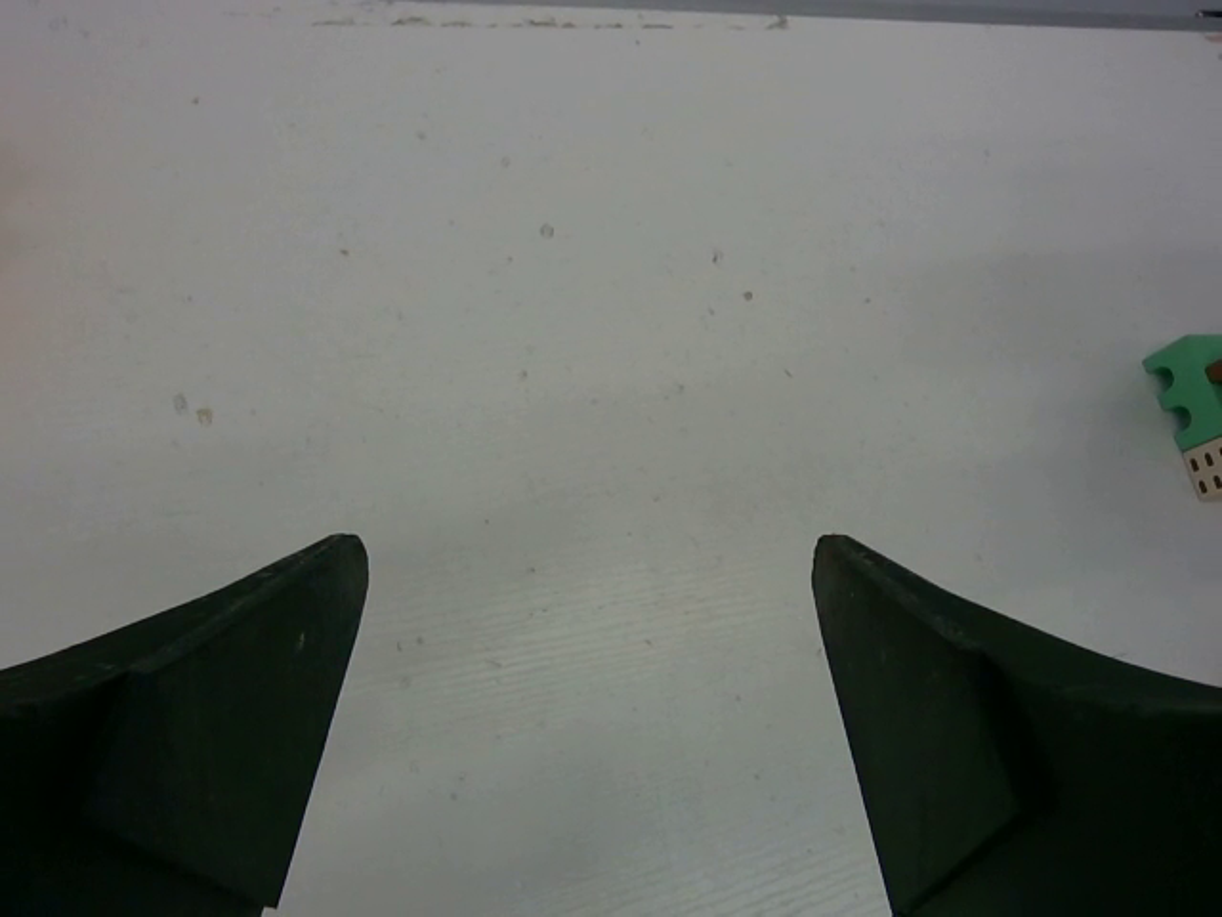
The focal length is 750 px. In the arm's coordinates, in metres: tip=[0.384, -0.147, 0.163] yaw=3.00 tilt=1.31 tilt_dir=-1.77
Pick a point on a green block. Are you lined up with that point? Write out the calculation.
Green block: pixel (1190, 396)
Going straight down, the gripper lands at: (517, 707)
Error right in the image ≈ 0.365 m
Error up in the image ≈ 0.172 m
Image right, in the arm's axes = (cos(yaw), sin(yaw)) = (cos(3.00), sin(3.00)) = (-0.990, 0.141)
Image up, in the arm's axes = (-sin(yaw), cos(yaw)) = (-0.141, -0.990)
Move = error right × image right + error up × image up = 0.365 × (-0.990, 0.141) + 0.172 × (-0.141, -0.990) = (-0.386, -0.119) m
New position = tip + move = (0.384, -0.147) + (-0.386, -0.119) = (-0.002, -0.266) m
Length of the move = √((-0.386)² + (-0.119)²) = 0.404 m
Lined up (within 0.02 m)? 0.404 ≥ 0.02, so no
